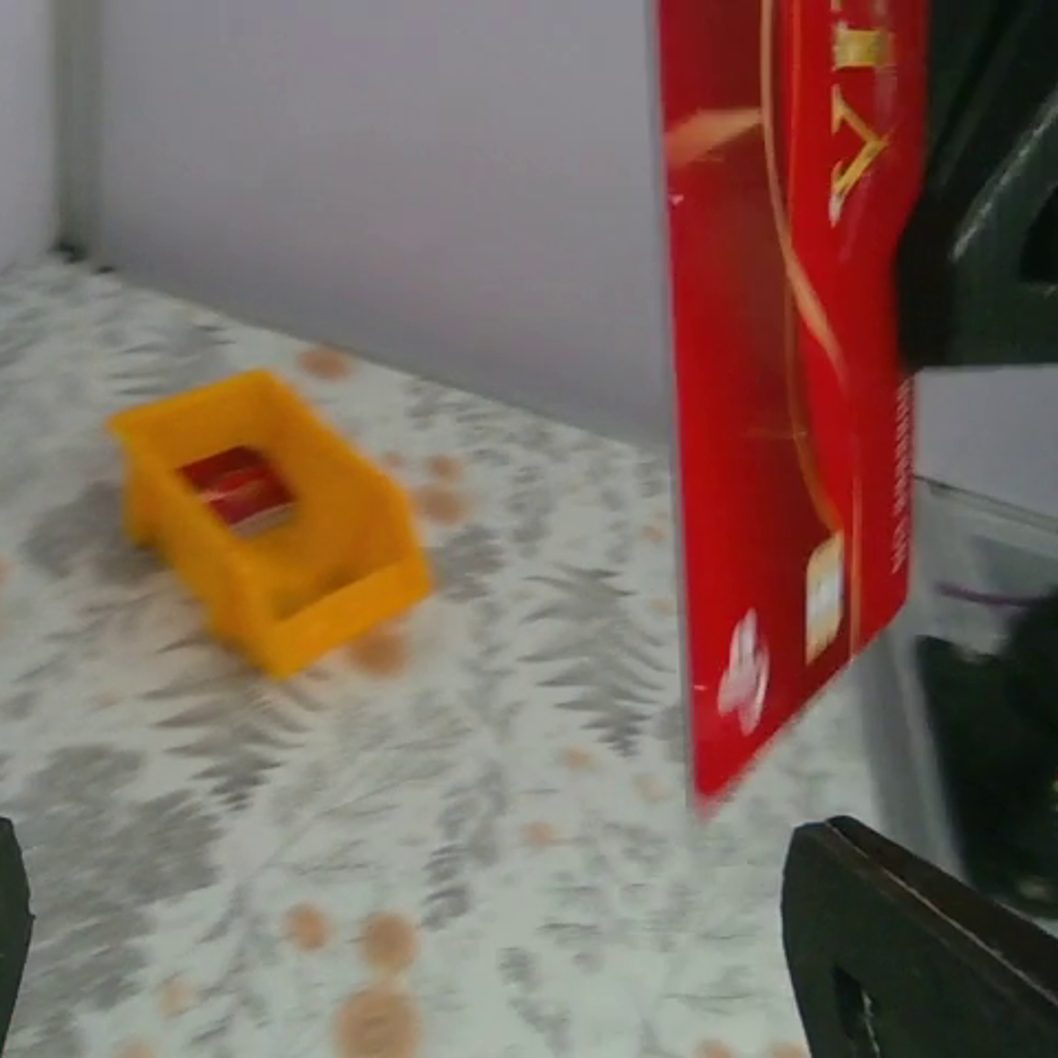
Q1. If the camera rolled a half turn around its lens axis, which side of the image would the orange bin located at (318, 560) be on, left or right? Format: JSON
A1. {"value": "right"}

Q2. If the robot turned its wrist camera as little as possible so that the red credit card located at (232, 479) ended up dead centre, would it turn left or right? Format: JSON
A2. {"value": "left"}

